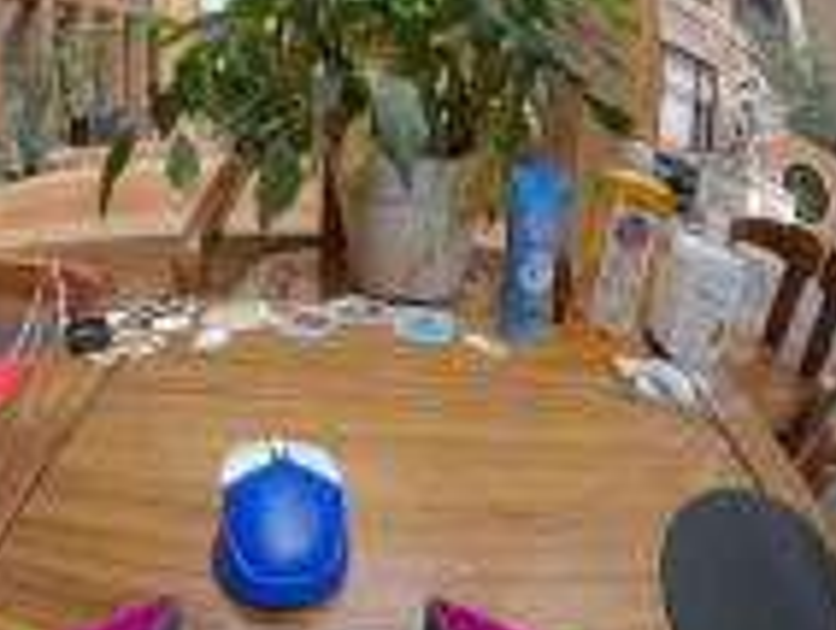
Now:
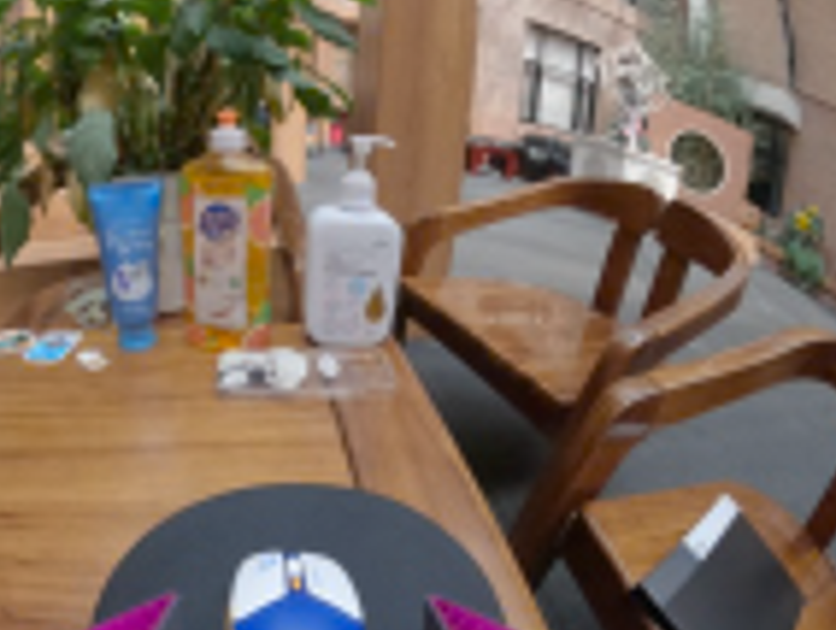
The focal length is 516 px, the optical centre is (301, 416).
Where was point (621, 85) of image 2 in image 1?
[743, 110]
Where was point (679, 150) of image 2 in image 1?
[791, 179]
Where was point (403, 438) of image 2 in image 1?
[768, 454]
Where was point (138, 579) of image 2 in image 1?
[684, 576]
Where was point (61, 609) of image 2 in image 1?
[637, 613]
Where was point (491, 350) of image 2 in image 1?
hidden
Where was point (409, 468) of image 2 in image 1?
[780, 479]
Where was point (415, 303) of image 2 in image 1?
hidden
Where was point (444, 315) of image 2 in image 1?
hidden
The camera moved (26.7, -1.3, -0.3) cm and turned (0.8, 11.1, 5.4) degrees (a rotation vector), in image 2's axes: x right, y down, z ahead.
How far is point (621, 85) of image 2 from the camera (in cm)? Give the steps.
Match in image 1: (743, 110)
Lens distortion: too large to triangulate
Depth by eye ≈ 395.6 cm
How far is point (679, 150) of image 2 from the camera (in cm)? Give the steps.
Match in image 1: (791, 179)
Lens distortion: too large to triangulate
Depth by eye ≈ 553.2 cm
